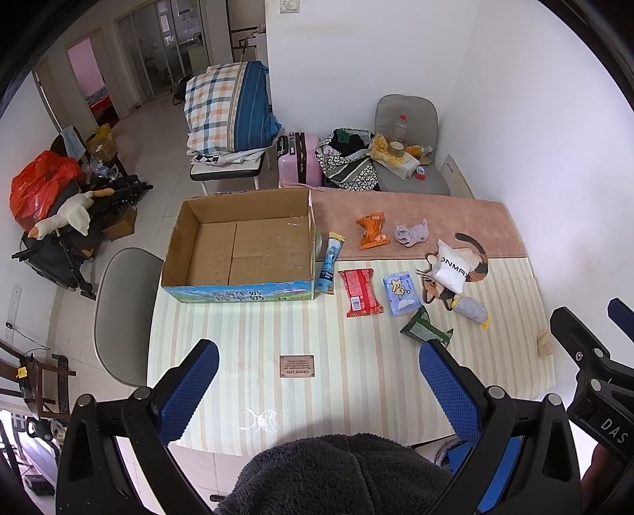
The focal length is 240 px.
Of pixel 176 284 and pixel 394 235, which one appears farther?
pixel 394 235

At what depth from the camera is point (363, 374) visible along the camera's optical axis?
485mm

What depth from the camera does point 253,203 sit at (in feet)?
1.950

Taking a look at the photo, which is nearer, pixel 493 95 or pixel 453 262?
pixel 453 262

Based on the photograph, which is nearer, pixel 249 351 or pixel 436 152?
pixel 249 351

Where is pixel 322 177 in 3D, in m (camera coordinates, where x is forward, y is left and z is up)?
(1.232, -0.021, 0.487)

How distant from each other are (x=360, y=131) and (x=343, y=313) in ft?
3.828

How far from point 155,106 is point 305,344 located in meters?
4.347

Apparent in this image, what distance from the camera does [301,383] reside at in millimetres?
472

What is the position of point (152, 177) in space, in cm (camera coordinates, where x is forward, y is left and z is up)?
(177.4, 155.6, 85.8)

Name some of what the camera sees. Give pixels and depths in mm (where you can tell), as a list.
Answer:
- tabletop (357, 396): 462 mm
- small brown label (296, 365): 489 mm
- dark fleece sleeve (337, 475)

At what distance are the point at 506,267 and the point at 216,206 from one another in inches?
35.02

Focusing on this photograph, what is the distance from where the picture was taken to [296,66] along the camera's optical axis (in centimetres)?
88.8

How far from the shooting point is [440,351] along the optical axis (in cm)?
9.6

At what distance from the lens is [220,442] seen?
1.301 feet

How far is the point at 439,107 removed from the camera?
1.037 m

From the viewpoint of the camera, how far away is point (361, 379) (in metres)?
0.480

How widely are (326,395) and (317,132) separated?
1338 millimetres
